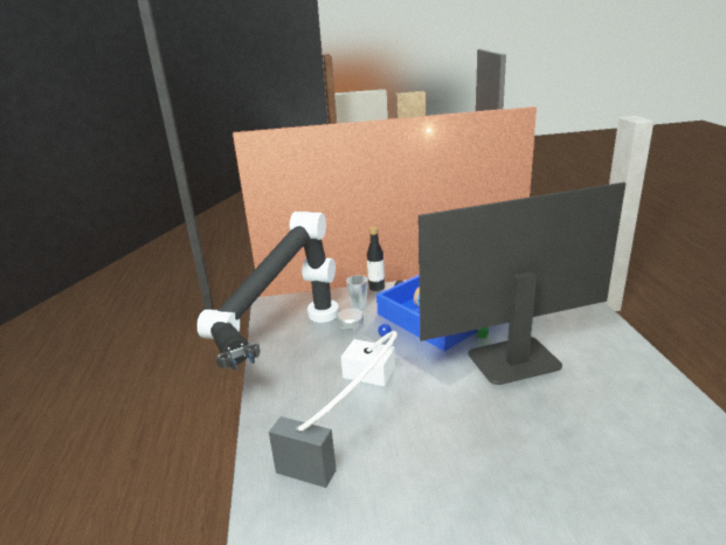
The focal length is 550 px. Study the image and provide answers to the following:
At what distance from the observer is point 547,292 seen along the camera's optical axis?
1.468 metres

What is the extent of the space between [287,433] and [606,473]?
0.688 meters

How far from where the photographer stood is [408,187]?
224.1cm

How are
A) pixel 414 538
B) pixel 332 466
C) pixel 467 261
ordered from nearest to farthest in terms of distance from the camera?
1. pixel 414 538
2. pixel 332 466
3. pixel 467 261

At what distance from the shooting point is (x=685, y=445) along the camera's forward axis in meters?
1.227

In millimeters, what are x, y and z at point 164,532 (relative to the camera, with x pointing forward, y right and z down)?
(1809, -658, 861)

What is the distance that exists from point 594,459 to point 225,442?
1.453 meters

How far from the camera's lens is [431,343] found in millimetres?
1637

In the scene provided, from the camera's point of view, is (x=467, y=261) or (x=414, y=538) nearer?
(x=414, y=538)

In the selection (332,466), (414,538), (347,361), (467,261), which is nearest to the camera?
(414,538)

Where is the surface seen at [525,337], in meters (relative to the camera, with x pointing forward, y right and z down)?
(1.477, 0.440, 0.176)

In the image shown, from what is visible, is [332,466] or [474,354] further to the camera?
[474,354]

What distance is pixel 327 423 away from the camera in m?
1.358

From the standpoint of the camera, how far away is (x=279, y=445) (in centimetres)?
117.3

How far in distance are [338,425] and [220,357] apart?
1.096 ft

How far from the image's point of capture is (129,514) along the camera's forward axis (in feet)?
6.185

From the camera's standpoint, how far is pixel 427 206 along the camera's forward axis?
7.508 feet

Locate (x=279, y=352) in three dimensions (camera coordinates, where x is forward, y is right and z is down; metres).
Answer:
(1.649, -0.250, 0.242)

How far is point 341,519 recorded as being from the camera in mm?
1105

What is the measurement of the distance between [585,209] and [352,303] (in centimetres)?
80.2

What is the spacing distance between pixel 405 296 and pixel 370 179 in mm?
584

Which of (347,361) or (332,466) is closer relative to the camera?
(332,466)

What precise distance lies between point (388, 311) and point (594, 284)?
2.025 ft
